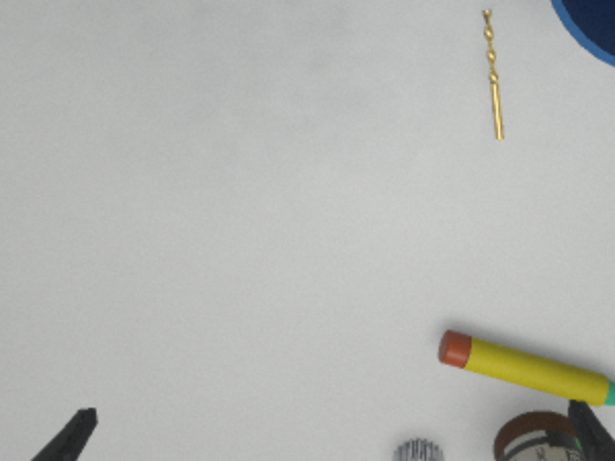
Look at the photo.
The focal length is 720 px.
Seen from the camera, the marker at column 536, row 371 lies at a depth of 14 inches.
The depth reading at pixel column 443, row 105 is 12 inches.
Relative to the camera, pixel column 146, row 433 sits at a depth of 16 inches.
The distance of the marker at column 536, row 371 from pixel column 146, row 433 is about 8 inches.
